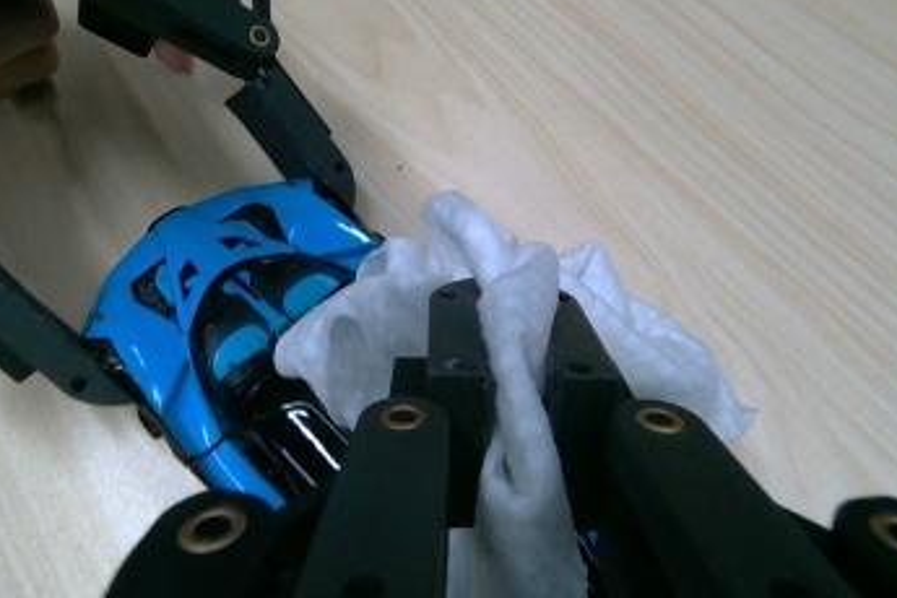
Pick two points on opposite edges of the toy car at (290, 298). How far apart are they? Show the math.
Actual size: about 6.3 cm
Opposite edges: (164, 433), (360, 224)
Size in pixels = sqrt((360 - 164)^2 + (433 - 224)^2) = 287 px
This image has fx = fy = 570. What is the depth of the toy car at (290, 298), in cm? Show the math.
Depth = focal length * actual size / size in pixels = 570 * 6.3 / 287 = 12.5 cm
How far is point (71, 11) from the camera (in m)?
0.20
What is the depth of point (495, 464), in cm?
7.4
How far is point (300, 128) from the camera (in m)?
0.14
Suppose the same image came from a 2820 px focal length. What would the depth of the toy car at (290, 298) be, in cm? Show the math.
Depth = focal length * actual size / size in pixels = 2820 * 6.3 / 287 = 61.9 cm
